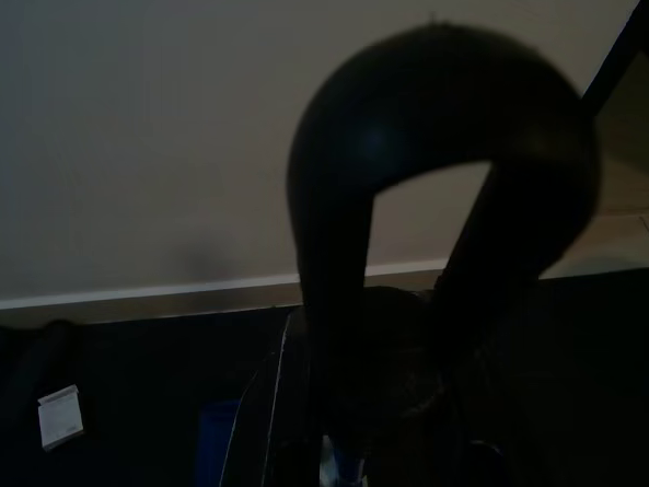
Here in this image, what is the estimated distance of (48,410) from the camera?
0.724 metres

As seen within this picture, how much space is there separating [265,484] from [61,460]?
821 mm

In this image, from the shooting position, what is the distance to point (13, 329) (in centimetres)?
80.6

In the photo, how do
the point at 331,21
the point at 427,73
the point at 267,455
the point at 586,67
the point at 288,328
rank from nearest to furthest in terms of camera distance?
1. the point at 427,73
2. the point at 267,455
3. the point at 288,328
4. the point at 331,21
5. the point at 586,67

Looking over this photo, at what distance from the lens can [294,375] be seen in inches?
2.81

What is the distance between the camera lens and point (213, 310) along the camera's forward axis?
0.824 metres

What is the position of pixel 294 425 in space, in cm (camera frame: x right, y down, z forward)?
(-0.4, 2.6, 6.3)

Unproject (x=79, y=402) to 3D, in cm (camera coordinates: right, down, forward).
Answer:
(-41.2, 26.6, 74.2)

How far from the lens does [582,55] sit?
1.419ft

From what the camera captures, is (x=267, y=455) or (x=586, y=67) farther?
(x=586, y=67)

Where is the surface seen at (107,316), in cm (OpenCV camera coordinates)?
(-39.8, 13.4, 80.9)

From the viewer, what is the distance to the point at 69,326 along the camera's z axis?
791 mm

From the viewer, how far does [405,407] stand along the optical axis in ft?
0.218

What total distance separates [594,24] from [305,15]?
0.273m

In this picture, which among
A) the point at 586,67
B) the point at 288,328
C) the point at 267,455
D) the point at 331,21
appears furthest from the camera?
the point at 586,67

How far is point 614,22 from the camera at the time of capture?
404mm

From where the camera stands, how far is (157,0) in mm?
349

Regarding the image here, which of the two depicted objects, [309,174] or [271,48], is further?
[271,48]

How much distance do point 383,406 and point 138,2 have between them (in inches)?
15.43

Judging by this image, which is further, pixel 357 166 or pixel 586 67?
pixel 586 67

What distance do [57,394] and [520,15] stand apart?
0.849m

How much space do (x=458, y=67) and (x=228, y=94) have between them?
0.430m
